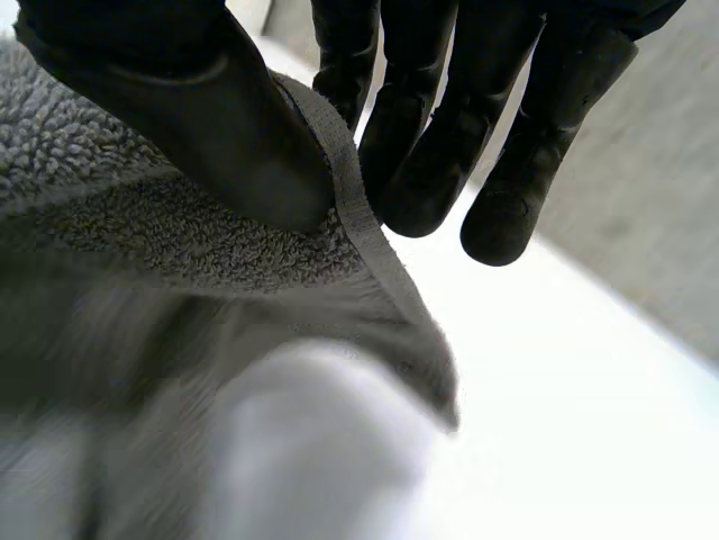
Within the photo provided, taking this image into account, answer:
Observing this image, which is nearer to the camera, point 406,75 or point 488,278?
point 406,75

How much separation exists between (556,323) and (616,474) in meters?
0.165

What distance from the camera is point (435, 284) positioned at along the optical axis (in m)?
0.385

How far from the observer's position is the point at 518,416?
0.973 ft

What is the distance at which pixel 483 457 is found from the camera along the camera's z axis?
0.256 metres

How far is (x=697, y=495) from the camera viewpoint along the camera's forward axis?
31.1 cm

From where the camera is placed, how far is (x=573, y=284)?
1.787 ft

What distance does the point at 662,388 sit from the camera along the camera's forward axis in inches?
16.67

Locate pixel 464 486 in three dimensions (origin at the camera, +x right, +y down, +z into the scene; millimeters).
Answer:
(58, 117, 235)

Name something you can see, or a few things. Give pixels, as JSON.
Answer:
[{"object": "hem", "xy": [360, 224]}]

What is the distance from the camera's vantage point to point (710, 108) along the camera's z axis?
0.507 m

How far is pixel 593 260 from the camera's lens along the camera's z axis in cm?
61.1

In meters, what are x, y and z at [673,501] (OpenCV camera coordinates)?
(0.214, 0.158, 0.295)

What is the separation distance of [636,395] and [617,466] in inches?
4.64

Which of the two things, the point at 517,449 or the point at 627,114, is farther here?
the point at 627,114

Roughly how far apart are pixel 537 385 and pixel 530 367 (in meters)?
0.019

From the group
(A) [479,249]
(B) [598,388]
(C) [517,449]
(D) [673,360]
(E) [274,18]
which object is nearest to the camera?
(A) [479,249]

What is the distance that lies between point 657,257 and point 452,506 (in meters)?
0.499
